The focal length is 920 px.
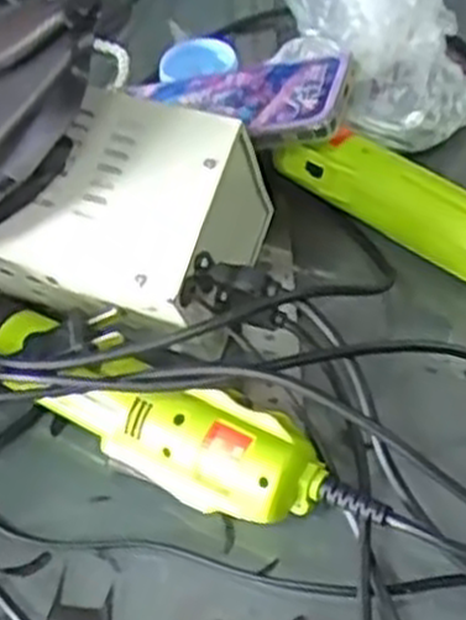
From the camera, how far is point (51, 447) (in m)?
0.477

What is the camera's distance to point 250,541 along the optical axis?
43.8 centimetres

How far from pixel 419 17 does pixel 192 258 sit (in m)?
0.224

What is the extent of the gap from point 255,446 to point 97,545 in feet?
0.303

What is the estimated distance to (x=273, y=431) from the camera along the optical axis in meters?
0.402

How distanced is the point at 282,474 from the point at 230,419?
36 mm

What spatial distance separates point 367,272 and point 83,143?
170 mm

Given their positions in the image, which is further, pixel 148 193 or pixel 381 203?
pixel 381 203

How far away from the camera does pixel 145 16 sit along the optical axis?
0.867 m

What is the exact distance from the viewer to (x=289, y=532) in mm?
436

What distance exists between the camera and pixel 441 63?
0.552 metres

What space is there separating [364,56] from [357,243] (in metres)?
0.115

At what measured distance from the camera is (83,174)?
440mm

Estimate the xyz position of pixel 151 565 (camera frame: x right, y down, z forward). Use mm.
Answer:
(-37, 116, 418)

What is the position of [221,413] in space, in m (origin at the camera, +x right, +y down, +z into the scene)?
(-0.005, 0.046, 0.413)

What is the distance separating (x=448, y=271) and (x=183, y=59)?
246 millimetres

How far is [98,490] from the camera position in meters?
0.448

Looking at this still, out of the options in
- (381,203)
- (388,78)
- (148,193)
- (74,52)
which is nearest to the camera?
(74,52)

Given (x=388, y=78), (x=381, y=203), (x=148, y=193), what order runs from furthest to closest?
(x=388, y=78), (x=381, y=203), (x=148, y=193)

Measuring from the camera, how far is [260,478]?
39.2 cm

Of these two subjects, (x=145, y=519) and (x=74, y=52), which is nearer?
(x=74, y=52)

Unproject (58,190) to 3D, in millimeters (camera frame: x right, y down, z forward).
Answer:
(-78, -53, 438)
